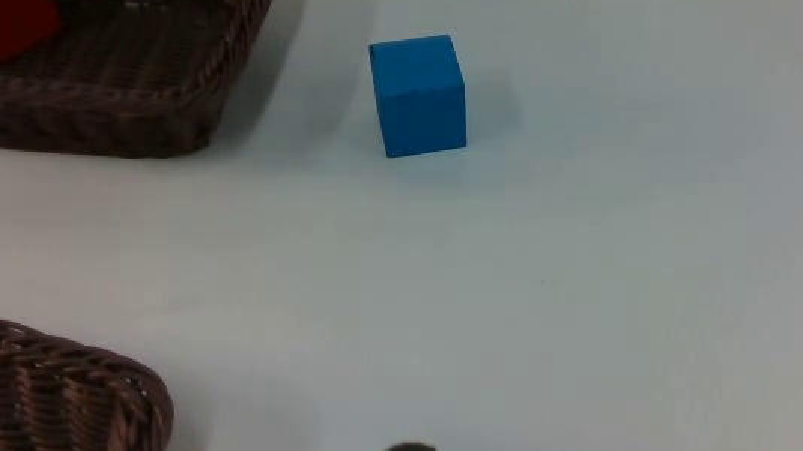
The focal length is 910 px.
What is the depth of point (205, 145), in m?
0.551
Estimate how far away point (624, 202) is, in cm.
52.3
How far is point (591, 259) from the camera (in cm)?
49.6
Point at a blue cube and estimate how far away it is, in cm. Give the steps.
Location: (420, 95)
Endpoints: (411, 39), (429, 153)
Apparent size = √((429 − 411)² + (153 − 39)²) = 115 px
Real size ≈ 6.7 cm
Depth = focal length × real size ÷ apparent size = 910 × 6.7 ÷ 115 = 53.0 cm
